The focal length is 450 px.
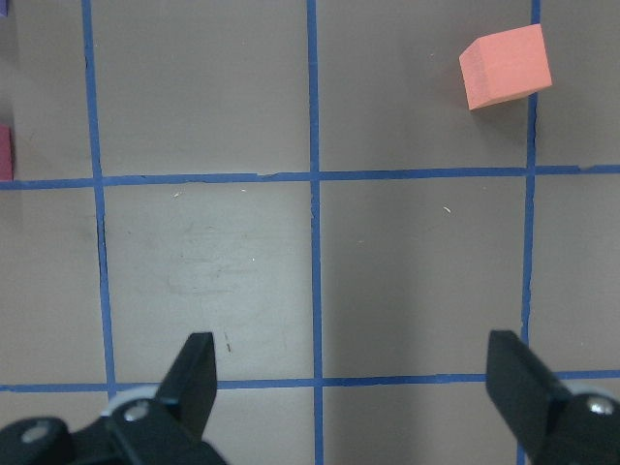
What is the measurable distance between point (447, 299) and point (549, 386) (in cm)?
42.1

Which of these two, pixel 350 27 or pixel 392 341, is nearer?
pixel 350 27

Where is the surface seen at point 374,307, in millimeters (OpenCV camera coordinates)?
(65, 87, 519)

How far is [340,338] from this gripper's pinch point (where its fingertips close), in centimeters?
37.3

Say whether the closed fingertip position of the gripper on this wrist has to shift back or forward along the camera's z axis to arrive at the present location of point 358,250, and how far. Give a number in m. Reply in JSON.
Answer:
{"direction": "forward", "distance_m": 0.352}

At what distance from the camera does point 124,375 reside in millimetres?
526

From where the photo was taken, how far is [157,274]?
51.3 cm

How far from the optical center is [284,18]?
482 millimetres

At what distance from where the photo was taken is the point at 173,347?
1.714 ft

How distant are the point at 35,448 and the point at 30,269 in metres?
0.502

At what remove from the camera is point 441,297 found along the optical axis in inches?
20.39

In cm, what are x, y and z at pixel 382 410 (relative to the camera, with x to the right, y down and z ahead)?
(7.6, 21.1, 53.3)

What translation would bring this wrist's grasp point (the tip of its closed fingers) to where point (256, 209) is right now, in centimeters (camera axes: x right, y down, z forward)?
(-8.0, -6.3, 34.6)

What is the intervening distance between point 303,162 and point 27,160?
30.4cm

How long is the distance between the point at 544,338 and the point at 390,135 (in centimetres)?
29.6

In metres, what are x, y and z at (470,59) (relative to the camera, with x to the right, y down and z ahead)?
(0.154, -0.174, 0.458)

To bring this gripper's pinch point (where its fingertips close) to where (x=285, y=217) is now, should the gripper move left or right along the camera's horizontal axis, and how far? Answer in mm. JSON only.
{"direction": "left", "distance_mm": 48}

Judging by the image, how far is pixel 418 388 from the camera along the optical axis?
530mm

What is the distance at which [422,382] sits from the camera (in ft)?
1.734

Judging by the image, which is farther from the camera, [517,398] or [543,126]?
[543,126]

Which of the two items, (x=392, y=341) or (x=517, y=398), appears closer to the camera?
(x=517, y=398)

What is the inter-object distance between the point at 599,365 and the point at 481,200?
0.799 feet

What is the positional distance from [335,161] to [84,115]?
0.278 meters

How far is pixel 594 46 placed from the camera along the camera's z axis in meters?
0.488

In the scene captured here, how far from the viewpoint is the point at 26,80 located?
0.487m
